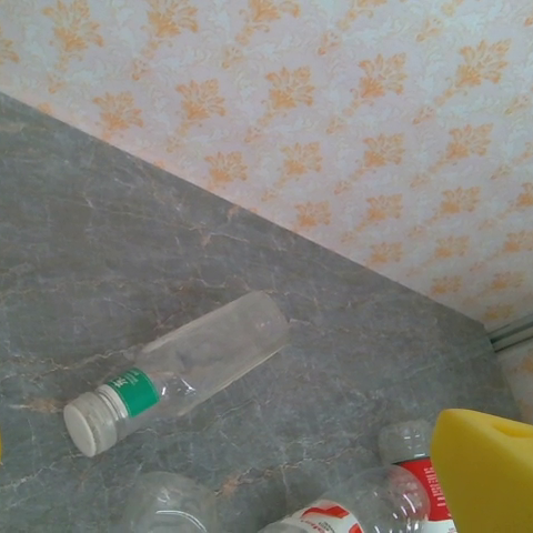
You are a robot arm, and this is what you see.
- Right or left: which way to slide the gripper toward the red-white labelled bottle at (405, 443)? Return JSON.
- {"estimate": "right"}
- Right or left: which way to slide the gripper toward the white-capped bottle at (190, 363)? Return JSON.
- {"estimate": "left"}
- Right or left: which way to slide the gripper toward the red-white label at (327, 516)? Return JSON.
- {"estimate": "right"}
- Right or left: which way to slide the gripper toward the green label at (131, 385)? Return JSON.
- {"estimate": "left"}
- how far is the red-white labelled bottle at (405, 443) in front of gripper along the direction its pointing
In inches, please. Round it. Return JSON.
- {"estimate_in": 10}
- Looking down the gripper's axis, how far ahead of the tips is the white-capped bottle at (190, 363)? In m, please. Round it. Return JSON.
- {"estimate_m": 0.20}
